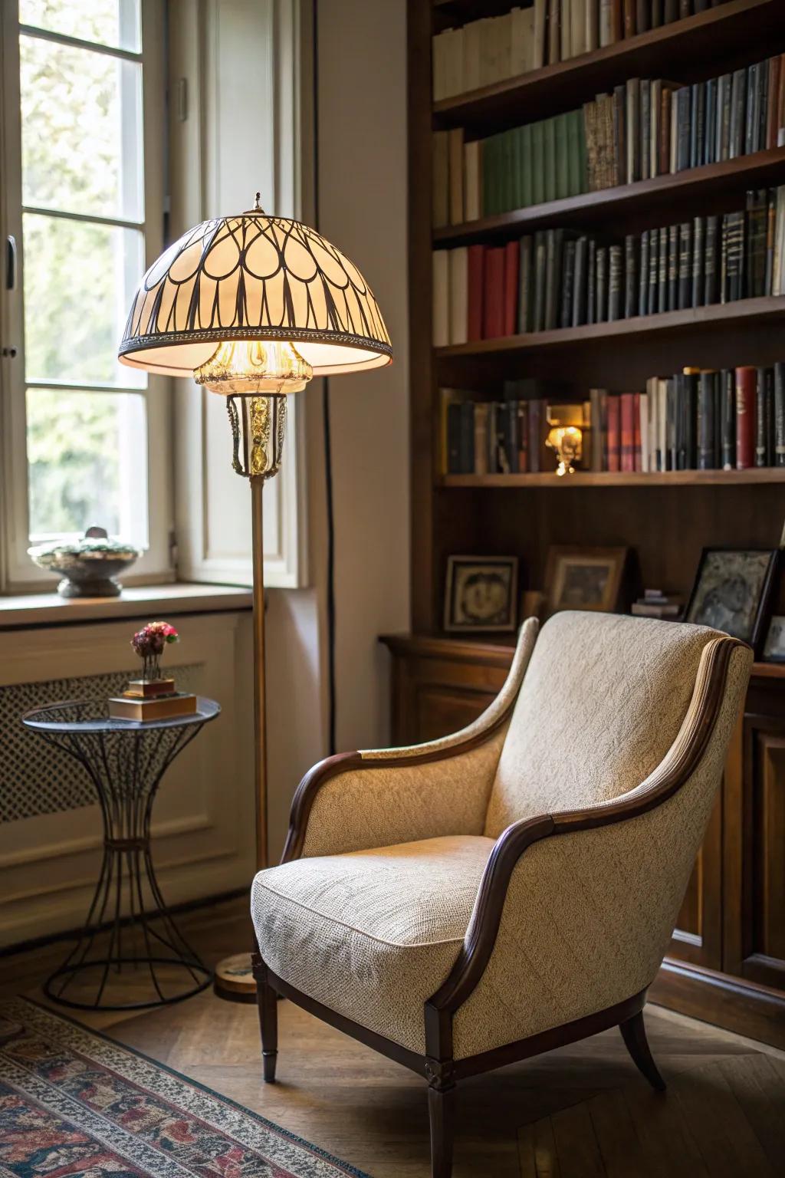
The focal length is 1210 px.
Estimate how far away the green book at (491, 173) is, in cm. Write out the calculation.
Edges: (489, 138), (489, 216)
Physical span ≈ 21.5 cm
Span in pixels = 216 − 138 = 78 px
Distance from the camera = focal length × physical span / span in pixels = 1210 × 21.5 / 78 = 333.5 cm
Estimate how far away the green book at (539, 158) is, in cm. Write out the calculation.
Edges: (539, 123), (539, 204)
Physical span ≈ 21.5 cm
Span in pixels = 204 − 123 = 81 px
Distance from the camera = focal length × physical span / span in pixels = 1210 × 21.5 / 81 = 321.2 cm
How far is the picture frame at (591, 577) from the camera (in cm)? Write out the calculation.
Edges: (546, 580), (622, 580)
Physical span ≈ 20.5 cm
Span in pixels = 622 − 546 = 76 px
Distance from the camera = focal length × physical span / span in pixels = 1210 × 20.5 / 76 = 326.4 cm
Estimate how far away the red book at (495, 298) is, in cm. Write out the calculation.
Edges: (494, 246), (493, 338)
Physical span ≈ 25.3 cm
Span in pixels = √((494 − 493)² + (338 − 246)²) = 92 px
Distance from the camera = focal length × physical span / span in pixels = 1210 × 25.3 / 92 = 332.8 cm
